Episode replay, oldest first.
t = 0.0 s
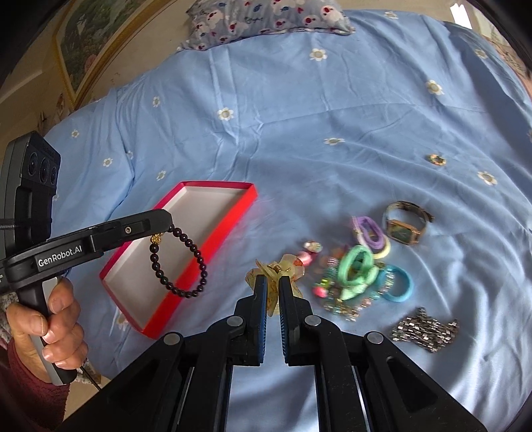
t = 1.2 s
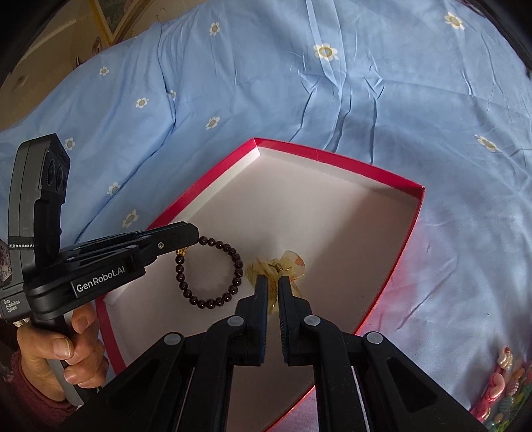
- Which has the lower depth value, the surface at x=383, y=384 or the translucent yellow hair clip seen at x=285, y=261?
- The nearer one is the surface at x=383, y=384.
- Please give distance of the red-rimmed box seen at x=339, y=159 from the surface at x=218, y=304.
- Looks like 171 mm.
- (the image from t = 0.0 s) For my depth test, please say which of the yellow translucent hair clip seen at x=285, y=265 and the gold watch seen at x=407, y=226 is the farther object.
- The gold watch is the more distant one.
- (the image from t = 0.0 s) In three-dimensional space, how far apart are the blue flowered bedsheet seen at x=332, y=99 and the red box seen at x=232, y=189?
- ~351 mm
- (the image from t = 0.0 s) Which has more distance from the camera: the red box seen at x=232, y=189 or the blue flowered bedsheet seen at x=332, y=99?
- The blue flowered bedsheet is further away.
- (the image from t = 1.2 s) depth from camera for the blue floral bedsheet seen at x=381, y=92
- The blue floral bedsheet seen at x=381, y=92 sits about 264 mm away.
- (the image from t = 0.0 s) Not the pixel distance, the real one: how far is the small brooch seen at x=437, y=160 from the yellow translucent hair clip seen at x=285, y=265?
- roughly 347 mm
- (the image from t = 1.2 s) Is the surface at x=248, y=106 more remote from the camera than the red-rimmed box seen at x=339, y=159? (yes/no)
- Yes
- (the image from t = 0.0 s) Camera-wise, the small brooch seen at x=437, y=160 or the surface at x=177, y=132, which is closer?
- That's the small brooch seen at x=437, y=160.
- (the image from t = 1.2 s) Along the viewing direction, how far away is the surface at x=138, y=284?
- It's roughly 191 mm from the lens.
